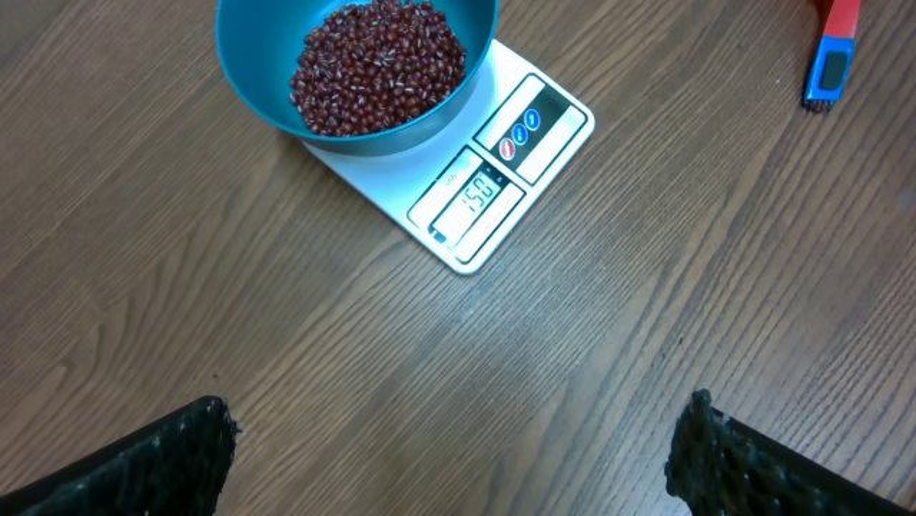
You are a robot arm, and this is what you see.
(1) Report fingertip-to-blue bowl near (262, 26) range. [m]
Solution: About 0.303 m straight-line.
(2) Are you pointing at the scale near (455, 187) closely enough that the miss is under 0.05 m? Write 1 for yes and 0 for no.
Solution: 1
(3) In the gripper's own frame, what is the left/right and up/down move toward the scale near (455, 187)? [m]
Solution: Move the gripper 0.003 m left and 0.026 m down.
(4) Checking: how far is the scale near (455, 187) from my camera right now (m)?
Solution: The scale near (455, 187) sits about 0.326 m away.
